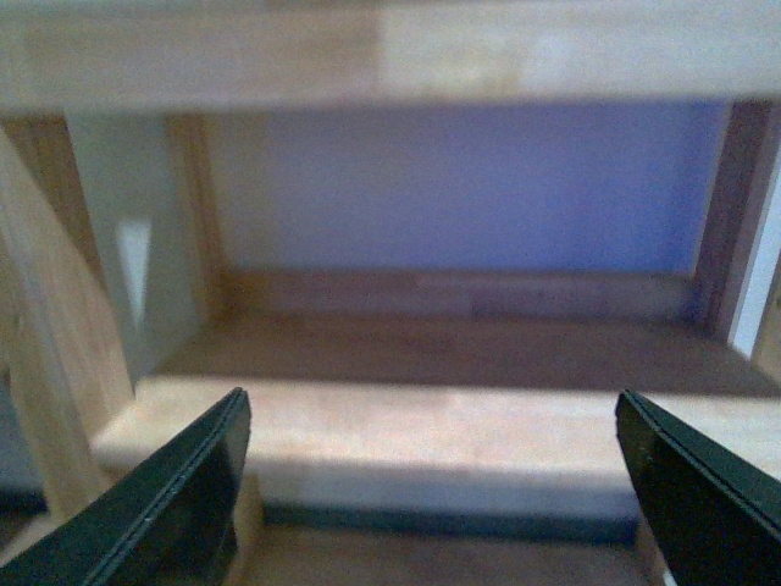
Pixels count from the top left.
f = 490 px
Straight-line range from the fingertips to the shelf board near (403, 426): 33.1 centimetres.
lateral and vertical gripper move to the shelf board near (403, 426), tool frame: Right by 0.2 centimetres; down by 23.6 centimetres.
